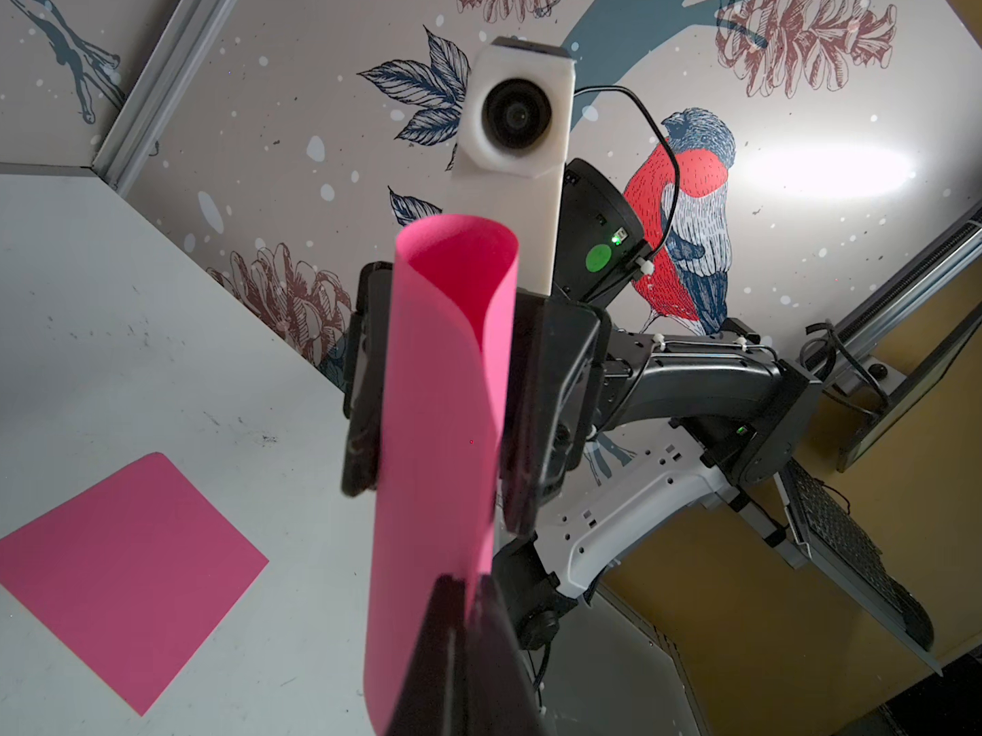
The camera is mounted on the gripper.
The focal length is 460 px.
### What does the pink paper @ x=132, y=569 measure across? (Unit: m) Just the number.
0.144

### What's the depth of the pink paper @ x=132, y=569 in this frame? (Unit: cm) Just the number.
34.9

